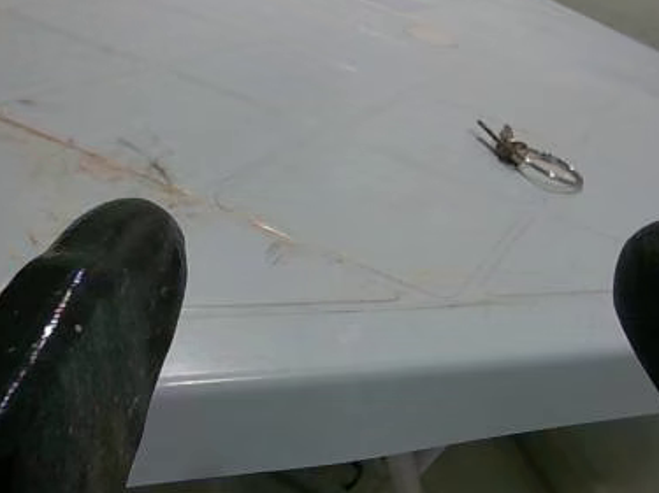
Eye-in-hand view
<question>What's the range from the camera to the spot at [445, 407] (millimetres)?</question>
<answer>242</answer>
<question>I'm trying to tell which is farther from the camera, the spot at [252, 383] or the spot at [74, 369].</question>
<answer>spot at [252, 383]</answer>
<question>How distant is the spot at [252, 383] from the spot at [445, 407] (millimetres)?</question>
<answer>70</answer>
<question>Work out how far the spot at [85, 420] is from the camera's viewpoint. Answer in millimetres.</question>
<answer>71</answer>
<question>Guess how far the spot at [109, 242] is from the lens. Answer in millimetres.</question>
<answer>86</answer>
